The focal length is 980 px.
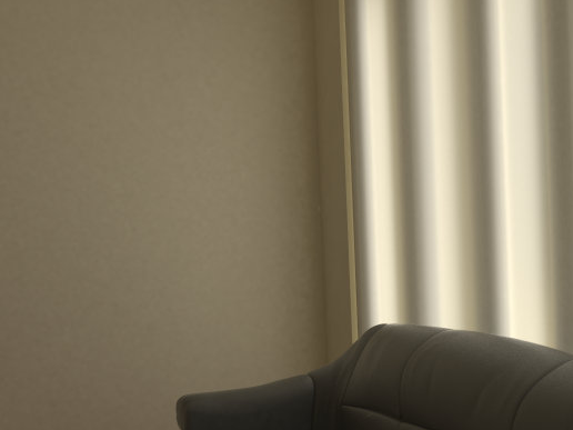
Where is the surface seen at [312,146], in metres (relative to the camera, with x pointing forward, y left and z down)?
(5.15, -0.14, -0.36)

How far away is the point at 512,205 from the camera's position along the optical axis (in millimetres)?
3430

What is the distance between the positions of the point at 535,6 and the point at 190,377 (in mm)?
2608

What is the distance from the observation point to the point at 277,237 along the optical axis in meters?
5.08

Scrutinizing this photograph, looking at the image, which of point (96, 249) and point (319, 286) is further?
point (319, 286)

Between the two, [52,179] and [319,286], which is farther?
[319,286]

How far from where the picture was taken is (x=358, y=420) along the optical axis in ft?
12.1

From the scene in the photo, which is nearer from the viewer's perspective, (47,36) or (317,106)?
(47,36)

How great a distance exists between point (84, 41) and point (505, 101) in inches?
87.0

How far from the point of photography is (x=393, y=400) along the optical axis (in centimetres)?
342

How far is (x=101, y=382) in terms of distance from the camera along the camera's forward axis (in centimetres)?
478

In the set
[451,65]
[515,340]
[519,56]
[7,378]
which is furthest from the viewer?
[7,378]

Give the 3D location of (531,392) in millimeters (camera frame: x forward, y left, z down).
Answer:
(2727, -684, 496)

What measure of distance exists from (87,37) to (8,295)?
1.27 m

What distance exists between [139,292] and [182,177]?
61cm

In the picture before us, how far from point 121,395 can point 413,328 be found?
1.79 m

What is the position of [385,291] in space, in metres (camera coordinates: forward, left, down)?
(4.42, -0.45, 0.35)

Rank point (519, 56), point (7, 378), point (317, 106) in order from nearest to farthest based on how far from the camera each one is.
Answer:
point (519, 56) → point (7, 378) → point (317, 106)

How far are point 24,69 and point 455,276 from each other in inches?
88.6

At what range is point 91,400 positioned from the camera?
4.77 m

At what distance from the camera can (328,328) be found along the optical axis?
16.9 feet

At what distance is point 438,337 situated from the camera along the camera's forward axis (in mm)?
3402

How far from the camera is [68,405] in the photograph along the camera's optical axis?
4.73m
